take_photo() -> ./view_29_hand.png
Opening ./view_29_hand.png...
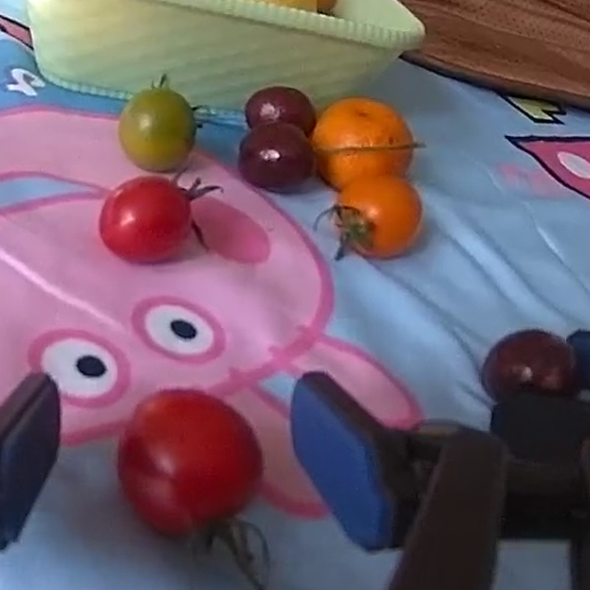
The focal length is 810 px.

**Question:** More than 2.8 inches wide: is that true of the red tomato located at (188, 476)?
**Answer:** nope

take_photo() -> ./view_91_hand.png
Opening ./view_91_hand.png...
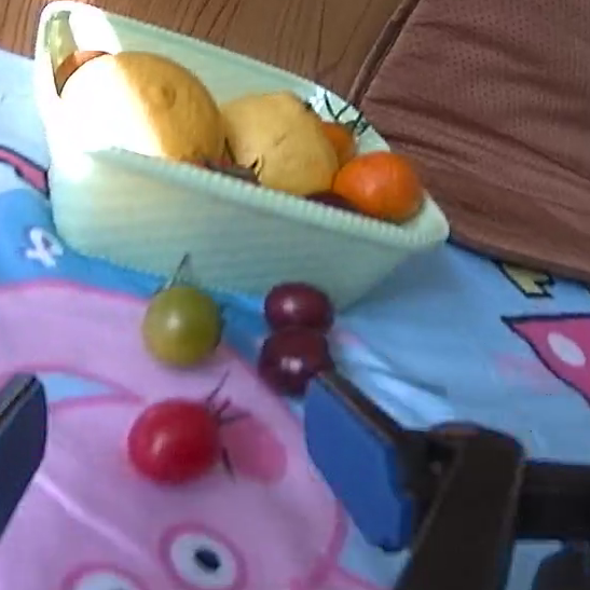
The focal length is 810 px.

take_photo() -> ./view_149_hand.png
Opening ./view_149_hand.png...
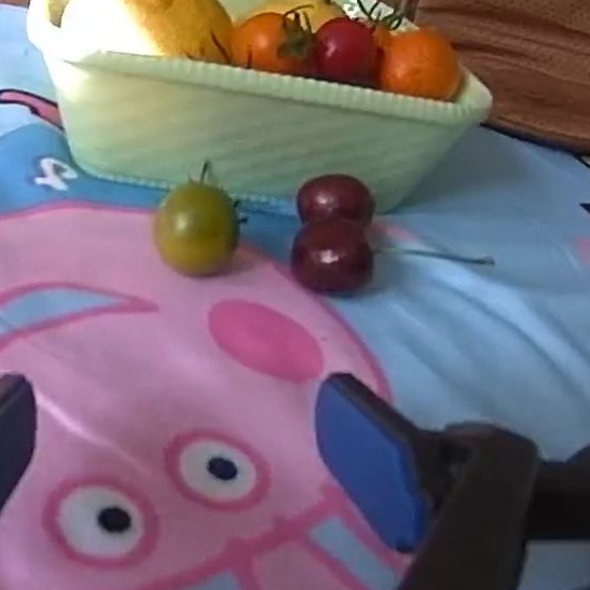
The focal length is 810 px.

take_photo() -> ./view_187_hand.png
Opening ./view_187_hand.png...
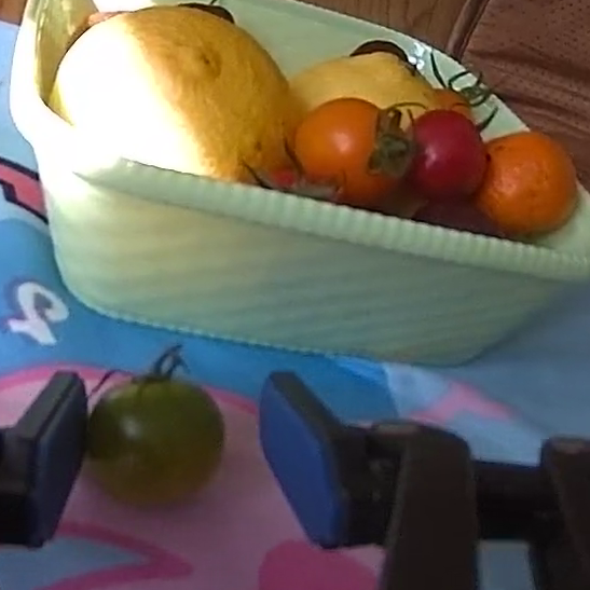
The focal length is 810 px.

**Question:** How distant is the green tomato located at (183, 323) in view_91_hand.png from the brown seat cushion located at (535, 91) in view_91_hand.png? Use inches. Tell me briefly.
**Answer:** My estimate is 17.7 inches.

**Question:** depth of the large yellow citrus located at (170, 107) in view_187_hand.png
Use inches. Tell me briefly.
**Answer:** About 7.7 inches.

